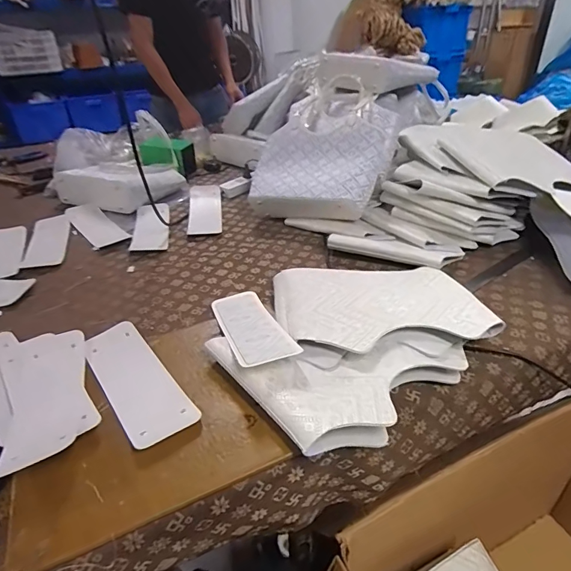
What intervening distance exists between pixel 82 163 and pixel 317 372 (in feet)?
3.713

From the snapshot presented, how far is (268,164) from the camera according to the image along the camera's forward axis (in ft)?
3.493

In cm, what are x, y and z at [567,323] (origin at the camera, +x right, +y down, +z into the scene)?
(46.3, 6.3, 67.4)

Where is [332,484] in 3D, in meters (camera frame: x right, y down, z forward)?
(0.063, 0.270, 0.556)

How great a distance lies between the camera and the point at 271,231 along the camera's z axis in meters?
1.011

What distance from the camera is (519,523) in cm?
103.6

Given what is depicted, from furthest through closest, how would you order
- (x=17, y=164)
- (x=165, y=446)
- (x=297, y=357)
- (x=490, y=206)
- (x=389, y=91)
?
(x=17, y=164) > (x=389, y=91) > (x=490, y=206) > (x=297, y=357) > (x=165, y=446)

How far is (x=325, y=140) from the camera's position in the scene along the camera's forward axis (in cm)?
102.1

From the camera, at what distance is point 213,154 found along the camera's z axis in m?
1.418

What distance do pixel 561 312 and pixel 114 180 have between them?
1066 mm

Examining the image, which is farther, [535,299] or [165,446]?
[535,299]

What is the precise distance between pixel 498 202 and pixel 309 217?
424 millimetres

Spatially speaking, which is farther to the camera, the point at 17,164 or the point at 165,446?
the point at 17,164

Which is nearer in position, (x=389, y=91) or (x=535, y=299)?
(x=535, y=299)

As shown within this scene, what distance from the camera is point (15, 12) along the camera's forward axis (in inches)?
84.47

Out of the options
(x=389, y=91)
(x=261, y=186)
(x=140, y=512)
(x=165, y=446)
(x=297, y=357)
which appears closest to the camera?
(x=140, y=512)

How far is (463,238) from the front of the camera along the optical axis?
908mm

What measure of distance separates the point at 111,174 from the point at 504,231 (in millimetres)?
1010

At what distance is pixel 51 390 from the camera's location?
1.911 ft

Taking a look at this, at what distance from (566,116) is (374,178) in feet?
6.115

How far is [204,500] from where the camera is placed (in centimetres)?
45.2

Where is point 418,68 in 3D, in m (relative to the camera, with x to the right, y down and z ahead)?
(0.396, -0.650, 1.228)

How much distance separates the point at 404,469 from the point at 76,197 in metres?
1.067
